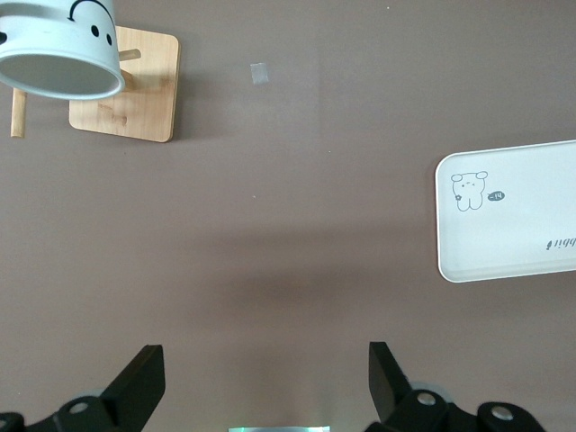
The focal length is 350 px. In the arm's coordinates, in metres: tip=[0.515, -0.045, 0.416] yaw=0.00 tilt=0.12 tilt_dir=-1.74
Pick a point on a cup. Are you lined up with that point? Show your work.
Cup: at (59, 52)
Going straight down, the gripper lands at: (289, 204)
Gap right in the picture ≈ -0.162 m
Gap up in the picture ≈ 0.168 m
Picture right, in the arm's axes = (cos(yaw), sin(yaw)) = (cos(0.00), sin(0.00)) = (1.000, 0.000)
Picture up, in the arm's axes = (-sin(yaw), cos(yaw)) = (0.000, 1.000)
Move = gap right · picture right + gap up · picture up = -0.162 · (1.000, 0.000) + 0.168 · (0.000, 1.000) = (-0.162, 0.168) m
Goal = tip + move = (0.515, -0.045) + (-0.162, 0.168) = (0.353, 0.123) m
Distance to move = √((-0.162)² + 0.168²) = 0.233 m
Lined up (within 0.02 m)? 0.233 ≥ 0.02, so no
